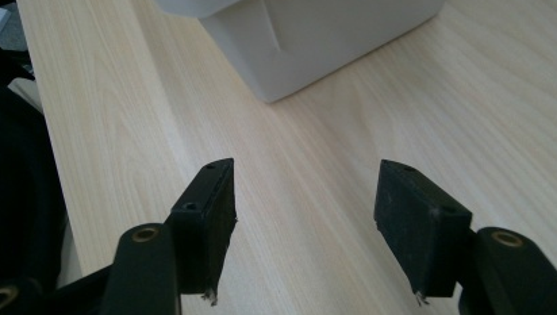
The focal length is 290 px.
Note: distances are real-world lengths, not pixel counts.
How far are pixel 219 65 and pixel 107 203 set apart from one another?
15.0cm

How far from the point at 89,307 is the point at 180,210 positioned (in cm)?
2.7

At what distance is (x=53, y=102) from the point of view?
0.284 m

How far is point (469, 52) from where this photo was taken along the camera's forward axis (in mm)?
211

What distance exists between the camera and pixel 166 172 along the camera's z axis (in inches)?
9.36

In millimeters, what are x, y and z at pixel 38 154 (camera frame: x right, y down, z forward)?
(-287, -3, 346)

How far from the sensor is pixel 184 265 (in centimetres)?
7.3

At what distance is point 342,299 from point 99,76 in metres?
0.288

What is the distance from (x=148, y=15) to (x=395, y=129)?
0.840 feet

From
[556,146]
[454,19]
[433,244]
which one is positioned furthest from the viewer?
[454,19]

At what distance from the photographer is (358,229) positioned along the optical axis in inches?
7.73

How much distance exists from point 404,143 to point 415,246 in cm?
14.1

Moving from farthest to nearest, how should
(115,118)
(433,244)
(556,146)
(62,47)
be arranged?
(62,47) → (115,118) → (556,146) → (433,244)

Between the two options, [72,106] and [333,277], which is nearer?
[333,277]

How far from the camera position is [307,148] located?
21.8 centimetres

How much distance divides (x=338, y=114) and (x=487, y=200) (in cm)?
11.1

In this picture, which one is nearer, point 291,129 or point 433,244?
point 433,244

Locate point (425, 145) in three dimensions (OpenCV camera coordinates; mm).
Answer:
(101, -8, 201)

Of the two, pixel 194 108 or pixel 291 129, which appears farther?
pixel 194 108

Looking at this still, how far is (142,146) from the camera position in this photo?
24.9 centimetres

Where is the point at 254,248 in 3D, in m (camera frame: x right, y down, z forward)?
(-0.017, 0.064, 0.208)

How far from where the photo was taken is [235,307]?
0.200 metres

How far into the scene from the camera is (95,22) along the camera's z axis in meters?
0.301
